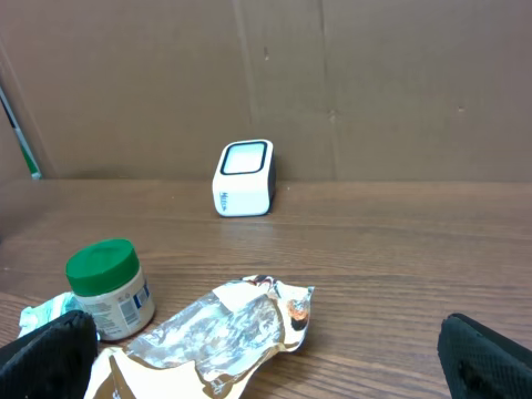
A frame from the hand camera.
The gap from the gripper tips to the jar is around 0.281 meters.
